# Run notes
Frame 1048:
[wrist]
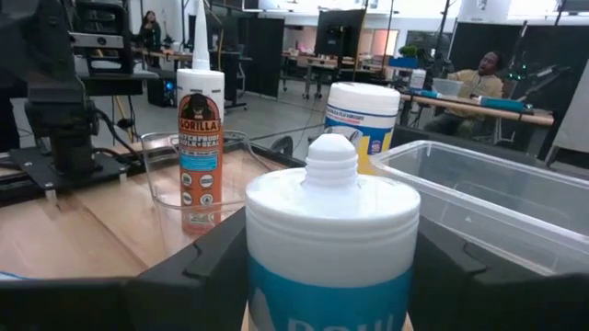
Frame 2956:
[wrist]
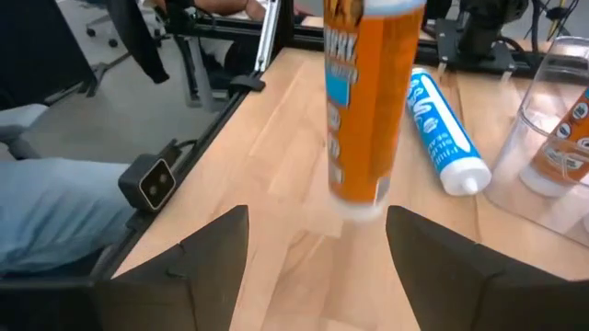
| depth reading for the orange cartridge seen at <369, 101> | 0.6 feet |
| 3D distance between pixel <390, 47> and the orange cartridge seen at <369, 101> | 0.1 feet |
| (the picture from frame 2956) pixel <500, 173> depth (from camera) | 1.0 feet |
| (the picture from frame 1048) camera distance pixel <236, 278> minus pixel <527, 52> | -11.1 feet |
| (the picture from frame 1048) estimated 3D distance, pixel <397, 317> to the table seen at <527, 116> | 8.4 feet |
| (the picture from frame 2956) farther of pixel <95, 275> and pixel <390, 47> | pixel <95, 275> |
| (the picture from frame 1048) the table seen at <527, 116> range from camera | 6.7 feet |
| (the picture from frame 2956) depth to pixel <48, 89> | 6.1 feet |
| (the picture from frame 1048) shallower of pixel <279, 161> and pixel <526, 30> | pixel <279, 161> |
